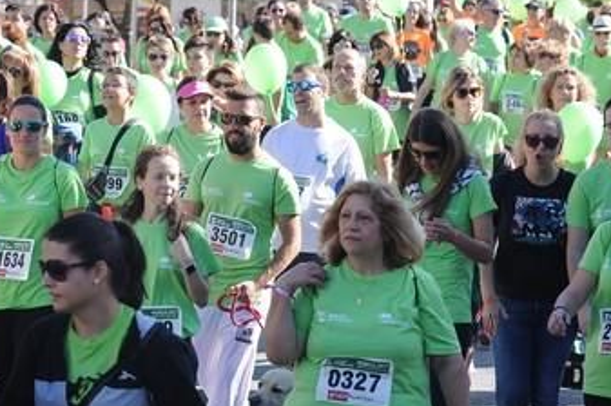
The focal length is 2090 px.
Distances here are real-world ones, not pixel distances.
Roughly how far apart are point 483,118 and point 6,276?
3.35 meters

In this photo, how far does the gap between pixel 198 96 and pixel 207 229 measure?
1511 millimetres

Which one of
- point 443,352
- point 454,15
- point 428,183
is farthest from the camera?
point 454,15

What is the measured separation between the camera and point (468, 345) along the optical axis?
8.85 m

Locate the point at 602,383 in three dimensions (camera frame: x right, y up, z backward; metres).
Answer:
(1.06, -0.64, -7.51)

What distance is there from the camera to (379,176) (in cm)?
1146

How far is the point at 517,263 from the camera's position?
341 inches

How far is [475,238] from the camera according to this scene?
8.48 metres

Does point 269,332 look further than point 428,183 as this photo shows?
No

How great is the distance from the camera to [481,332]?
362 inches

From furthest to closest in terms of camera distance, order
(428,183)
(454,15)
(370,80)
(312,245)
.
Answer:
1. (454,15)
2. (370,80)
3. (312,245)
4. (428,183)

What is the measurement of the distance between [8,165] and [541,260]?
233cm

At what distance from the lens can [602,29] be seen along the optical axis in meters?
16.6

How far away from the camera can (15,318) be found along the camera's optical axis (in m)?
8.95

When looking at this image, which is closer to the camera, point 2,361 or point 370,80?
point 2,361

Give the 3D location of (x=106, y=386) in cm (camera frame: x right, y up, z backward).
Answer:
(-50, -46, -518)

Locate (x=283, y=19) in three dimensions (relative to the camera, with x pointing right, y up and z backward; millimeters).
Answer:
(-187, 1583, -17973)

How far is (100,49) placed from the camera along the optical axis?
43.5 ft

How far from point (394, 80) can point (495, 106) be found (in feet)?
4.59

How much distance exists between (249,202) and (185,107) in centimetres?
169

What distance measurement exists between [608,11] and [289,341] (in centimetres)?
1455

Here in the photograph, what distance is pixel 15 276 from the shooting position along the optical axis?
8.86 meters
